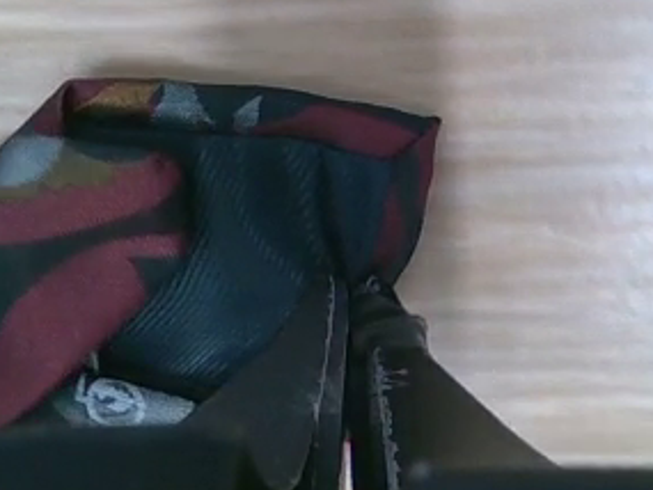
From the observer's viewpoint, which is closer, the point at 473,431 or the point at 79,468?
the point at 79,468

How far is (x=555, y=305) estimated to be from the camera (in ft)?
0.486

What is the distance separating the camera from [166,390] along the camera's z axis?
15.9 cm

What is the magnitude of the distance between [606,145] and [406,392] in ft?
0.200

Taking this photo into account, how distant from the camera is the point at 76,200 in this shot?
147 mm

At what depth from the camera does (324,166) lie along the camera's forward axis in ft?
0.453

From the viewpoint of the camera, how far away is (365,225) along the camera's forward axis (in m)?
0.141

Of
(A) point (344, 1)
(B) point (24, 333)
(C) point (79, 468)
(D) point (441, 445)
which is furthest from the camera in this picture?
(B) point (24, 333)

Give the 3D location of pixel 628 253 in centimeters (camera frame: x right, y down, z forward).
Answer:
(4.9, 0.1, 14.3)

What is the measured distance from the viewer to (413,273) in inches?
5.88

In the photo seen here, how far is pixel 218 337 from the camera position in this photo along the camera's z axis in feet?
0.504

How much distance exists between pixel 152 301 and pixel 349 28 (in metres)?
0.056

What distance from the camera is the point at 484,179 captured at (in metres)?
0.141

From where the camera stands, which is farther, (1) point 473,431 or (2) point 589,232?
(2) point 589,232

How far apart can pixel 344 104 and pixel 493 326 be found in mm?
46

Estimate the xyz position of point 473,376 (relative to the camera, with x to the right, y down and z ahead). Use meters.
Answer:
(0.025, 0.023, 0.156)

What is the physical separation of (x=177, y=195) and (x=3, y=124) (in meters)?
0.032

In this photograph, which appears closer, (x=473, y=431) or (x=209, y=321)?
(x=473, y=431)

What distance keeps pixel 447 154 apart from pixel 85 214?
59 millimetres

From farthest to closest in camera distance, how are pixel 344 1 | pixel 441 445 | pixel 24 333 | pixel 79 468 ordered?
pixel 24 333
pixel 344 1
pixel 441 445
pixel 79 468

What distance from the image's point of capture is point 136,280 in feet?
0.494

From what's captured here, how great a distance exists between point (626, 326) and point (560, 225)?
0.021m

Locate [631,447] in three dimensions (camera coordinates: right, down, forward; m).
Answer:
(0.054, 0.036, 0.157)
